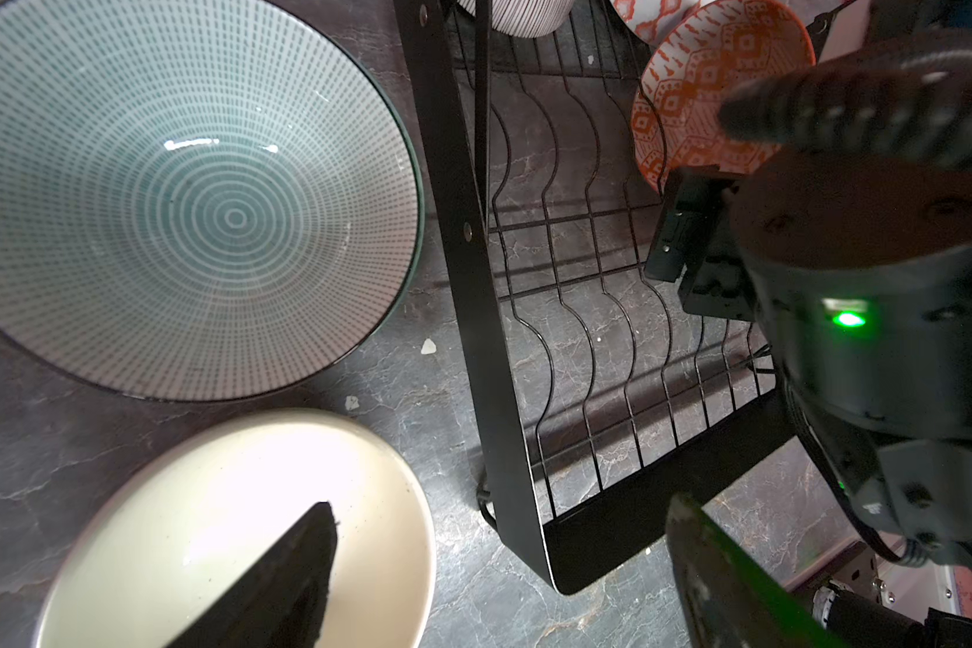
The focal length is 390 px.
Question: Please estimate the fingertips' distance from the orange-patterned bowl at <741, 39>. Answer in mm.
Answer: 305

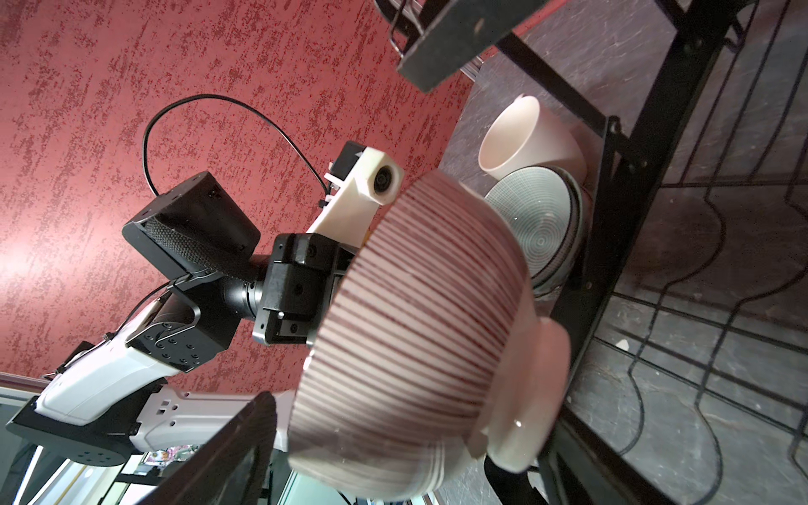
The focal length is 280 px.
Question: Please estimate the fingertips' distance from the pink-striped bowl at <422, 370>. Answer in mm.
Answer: 39

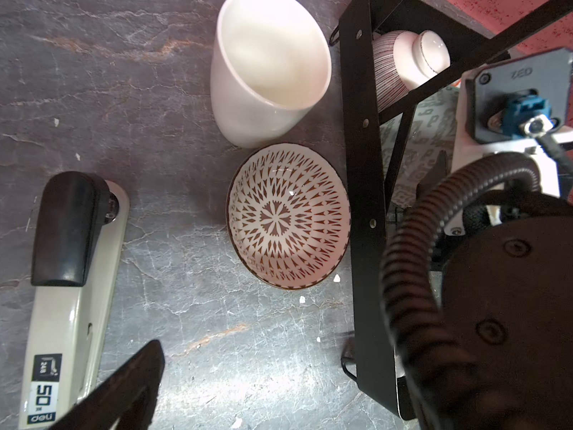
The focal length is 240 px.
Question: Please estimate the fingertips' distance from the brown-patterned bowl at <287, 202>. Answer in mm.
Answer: 165

